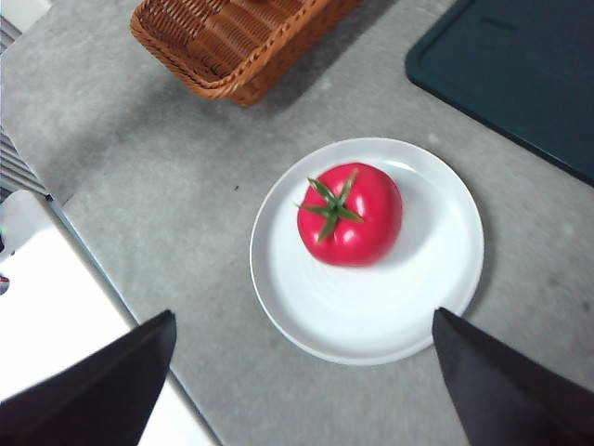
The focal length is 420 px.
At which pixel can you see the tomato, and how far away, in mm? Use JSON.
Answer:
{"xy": [350, 214], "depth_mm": 289}

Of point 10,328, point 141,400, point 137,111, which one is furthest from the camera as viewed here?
point 137,111

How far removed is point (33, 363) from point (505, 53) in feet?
1.72

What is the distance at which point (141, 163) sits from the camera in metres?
0.46

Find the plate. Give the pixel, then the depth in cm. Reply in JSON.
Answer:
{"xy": [427, 297], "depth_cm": 31.6}

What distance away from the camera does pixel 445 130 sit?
1.197 ft

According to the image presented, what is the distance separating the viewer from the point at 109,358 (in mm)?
92

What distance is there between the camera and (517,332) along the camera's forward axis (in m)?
0.29

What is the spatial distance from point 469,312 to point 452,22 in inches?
10.75

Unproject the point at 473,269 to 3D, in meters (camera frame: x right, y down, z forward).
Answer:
(0.122, 0.035, 0.302)

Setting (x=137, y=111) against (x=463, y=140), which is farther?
(x=137, y=111)

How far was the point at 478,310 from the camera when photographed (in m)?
0.30

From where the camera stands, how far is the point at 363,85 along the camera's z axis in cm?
41.0

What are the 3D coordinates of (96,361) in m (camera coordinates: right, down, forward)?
(-0.045, 0.030, 0.091)

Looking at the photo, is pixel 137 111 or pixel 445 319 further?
pixel 137 111

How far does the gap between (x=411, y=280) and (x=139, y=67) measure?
423 mm

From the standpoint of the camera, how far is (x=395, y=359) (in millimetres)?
300

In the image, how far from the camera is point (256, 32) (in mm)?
469

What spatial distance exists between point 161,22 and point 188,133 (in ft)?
0.45
